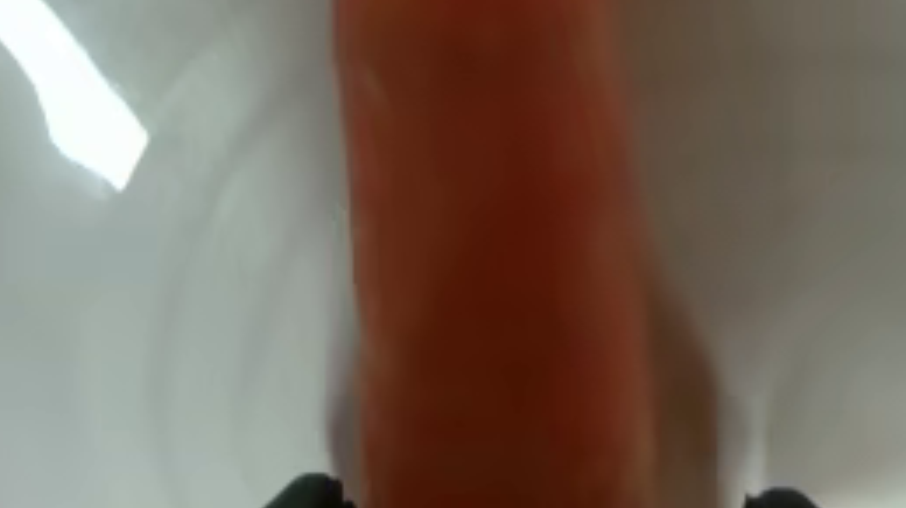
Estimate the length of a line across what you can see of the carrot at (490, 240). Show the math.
Physical span ~ 2.1 cm
Endpoints: (353, 245), (640, 236)
Span in the image = sqrt((640 - 353)**2 + (245 - 236)**2) = 287 px
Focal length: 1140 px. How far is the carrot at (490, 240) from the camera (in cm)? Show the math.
Distance = focal length * physical span / span in the image = 1140 * 2.1 / 287 = 8.3 cm
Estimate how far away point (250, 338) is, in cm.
9.0
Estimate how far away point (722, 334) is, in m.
0.095
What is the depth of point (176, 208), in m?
0.083
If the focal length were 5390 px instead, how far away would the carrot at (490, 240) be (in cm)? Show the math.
Distance = focal length * physical span / span in the image = 5390 * 2.1 / 287 = 39.4 cm
